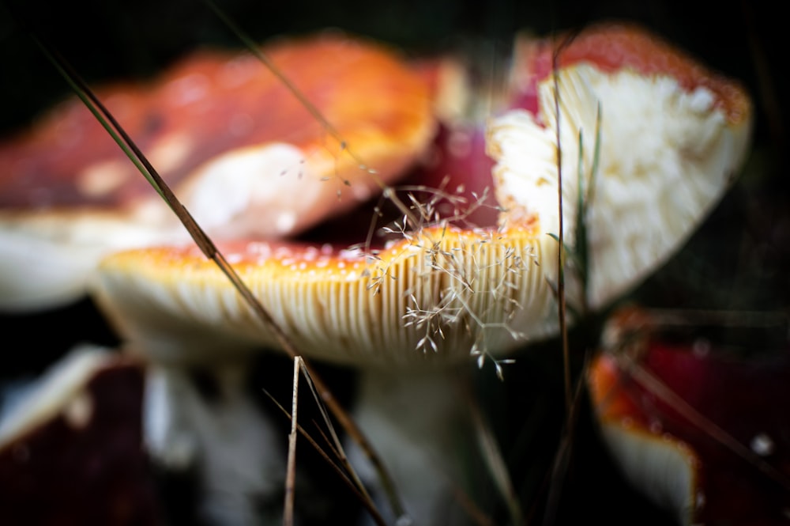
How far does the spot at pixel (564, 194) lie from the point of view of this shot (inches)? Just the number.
6.2

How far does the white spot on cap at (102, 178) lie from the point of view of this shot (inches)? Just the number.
9.3

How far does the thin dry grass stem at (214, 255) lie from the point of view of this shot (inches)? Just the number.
5.8

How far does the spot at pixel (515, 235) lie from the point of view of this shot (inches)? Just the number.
5.8

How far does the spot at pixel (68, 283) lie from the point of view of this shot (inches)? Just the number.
9.1

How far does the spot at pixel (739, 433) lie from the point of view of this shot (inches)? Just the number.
7.6

